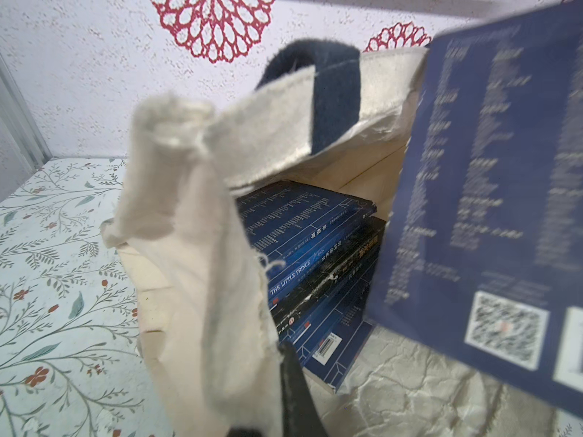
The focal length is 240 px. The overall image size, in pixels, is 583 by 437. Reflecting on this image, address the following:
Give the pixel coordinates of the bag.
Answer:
(183, 234)

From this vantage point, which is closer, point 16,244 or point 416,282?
point 416,282

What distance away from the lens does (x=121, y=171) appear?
1.502ft

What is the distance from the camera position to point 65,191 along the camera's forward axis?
401mm

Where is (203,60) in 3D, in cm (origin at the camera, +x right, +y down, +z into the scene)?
(-16.5, -27.9, 45.1)

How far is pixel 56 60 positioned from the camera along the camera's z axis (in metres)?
0.42

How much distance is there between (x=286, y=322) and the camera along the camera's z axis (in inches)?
8.13

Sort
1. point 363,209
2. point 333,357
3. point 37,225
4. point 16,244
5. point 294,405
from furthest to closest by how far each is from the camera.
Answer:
point 37,225, point 16,244, point 363,209, point 333,357, point 294,405

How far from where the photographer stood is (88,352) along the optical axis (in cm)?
23.2

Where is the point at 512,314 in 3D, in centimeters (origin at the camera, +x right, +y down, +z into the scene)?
(8.2, 3.3, 9.4)

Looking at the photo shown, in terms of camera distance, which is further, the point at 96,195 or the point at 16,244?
the point at 96,195

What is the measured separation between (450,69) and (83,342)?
1.177 ft

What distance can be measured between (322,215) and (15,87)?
60.2 centimetres

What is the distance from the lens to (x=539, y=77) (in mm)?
104

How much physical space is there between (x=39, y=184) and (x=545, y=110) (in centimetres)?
62.2

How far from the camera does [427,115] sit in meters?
0.12

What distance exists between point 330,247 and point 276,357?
0.18 m

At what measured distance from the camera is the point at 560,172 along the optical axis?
0.315 feet
